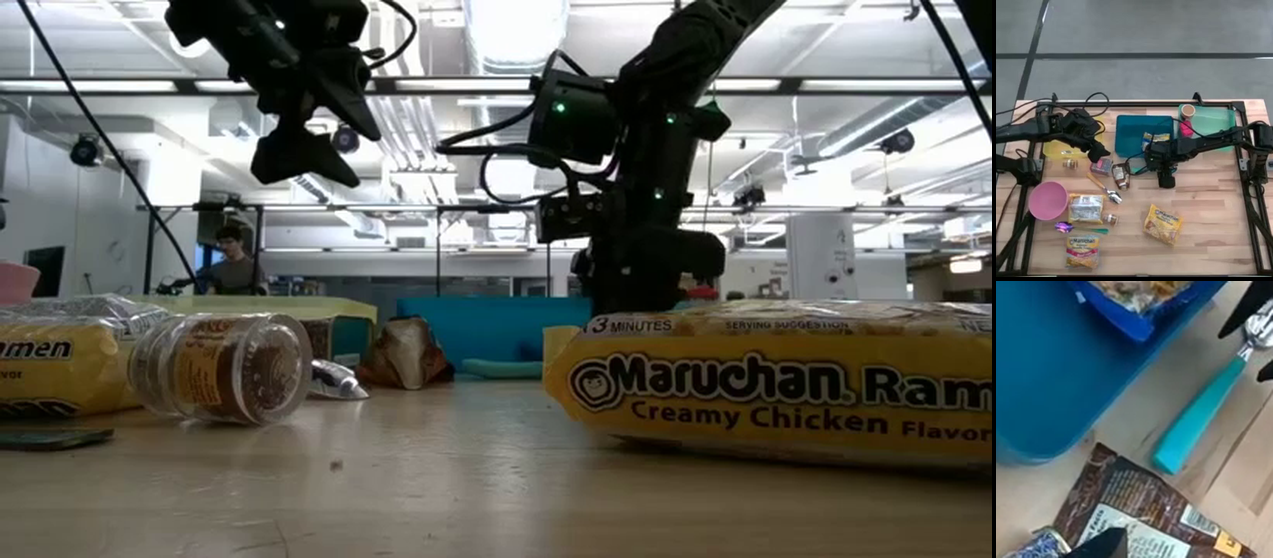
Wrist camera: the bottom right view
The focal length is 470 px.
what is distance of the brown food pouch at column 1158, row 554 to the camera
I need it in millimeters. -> 271 millimeters
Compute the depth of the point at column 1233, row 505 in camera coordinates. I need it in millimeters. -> 319 millimeters
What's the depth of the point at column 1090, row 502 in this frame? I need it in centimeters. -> 27.6 centimeters
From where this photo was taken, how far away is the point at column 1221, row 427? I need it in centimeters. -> 33.3 centimeters
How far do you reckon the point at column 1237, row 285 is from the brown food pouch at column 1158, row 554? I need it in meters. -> 0.225 meters
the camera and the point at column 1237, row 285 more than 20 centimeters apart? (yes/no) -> yes
